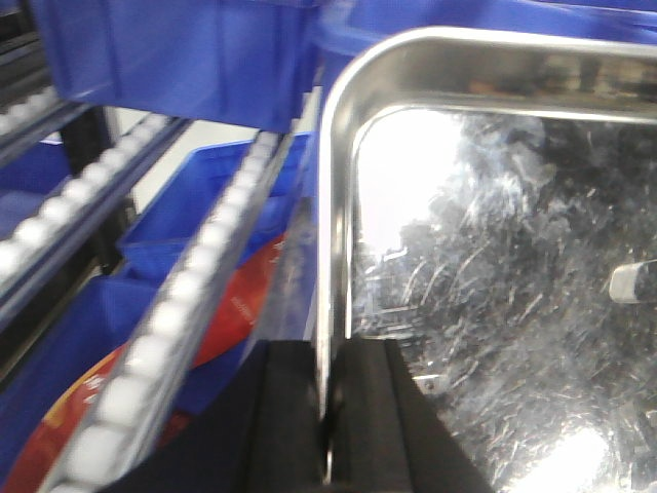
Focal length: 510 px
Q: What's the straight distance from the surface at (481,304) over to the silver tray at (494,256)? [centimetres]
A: 1.7 cm
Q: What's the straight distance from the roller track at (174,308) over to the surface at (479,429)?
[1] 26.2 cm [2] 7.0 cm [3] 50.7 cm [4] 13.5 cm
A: [1] 26.2 cm
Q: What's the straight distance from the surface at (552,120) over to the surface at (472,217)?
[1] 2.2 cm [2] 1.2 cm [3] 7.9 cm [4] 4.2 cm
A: [4] 4.2 cm
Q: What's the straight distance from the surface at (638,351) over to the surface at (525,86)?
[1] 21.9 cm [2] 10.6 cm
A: [2] 10.6 cm
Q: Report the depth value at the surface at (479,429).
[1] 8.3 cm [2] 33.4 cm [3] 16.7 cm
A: [3] 16.7 cm
